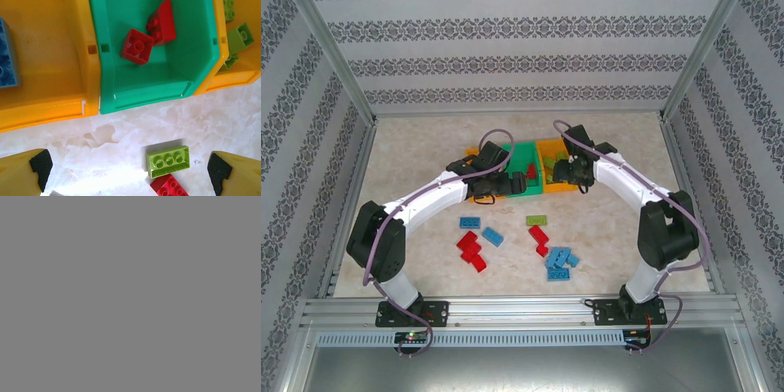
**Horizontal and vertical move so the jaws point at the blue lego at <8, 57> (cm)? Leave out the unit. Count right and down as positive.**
-12.0, -4.0

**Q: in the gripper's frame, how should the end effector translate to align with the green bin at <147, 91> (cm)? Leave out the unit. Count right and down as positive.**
+1.9, -0.3

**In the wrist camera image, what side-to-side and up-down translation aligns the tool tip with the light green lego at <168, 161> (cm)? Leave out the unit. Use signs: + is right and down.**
+5.7, +10.9

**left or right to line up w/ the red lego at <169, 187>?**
right

